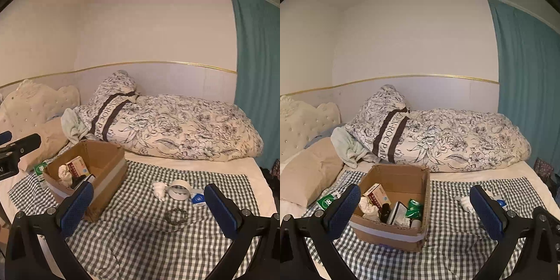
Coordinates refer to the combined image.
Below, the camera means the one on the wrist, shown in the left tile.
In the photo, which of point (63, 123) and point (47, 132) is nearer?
point (47, 132)

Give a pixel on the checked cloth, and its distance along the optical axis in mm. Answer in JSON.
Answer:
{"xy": [140, 232], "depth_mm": 328}

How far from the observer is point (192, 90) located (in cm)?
118.4

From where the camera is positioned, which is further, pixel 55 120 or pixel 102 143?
pixel 55 120

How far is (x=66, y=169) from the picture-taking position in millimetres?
474

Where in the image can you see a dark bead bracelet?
(176, 216)

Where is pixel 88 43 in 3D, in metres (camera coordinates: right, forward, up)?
(-0.740, 1.380, 1.335)

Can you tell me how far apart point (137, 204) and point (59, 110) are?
154.9 centimetres

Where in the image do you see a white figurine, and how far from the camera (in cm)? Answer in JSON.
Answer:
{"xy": [159, 190], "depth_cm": 45.2}

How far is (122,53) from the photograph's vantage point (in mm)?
1297

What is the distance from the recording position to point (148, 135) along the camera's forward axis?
69.2cm

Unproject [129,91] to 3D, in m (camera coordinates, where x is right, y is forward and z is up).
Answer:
(-0.082, 0.999, 0.383)

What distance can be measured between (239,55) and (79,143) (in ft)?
5.046

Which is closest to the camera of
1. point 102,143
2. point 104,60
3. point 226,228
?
point 226,228

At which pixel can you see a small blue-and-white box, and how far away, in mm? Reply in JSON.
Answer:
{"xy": [198, 199], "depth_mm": 407}

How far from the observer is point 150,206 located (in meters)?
0.424

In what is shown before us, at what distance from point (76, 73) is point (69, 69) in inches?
5.45

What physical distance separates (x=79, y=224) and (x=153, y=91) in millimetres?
1324

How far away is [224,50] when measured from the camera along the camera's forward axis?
876mm

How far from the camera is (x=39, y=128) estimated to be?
0.783m

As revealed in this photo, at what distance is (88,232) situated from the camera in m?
0.316
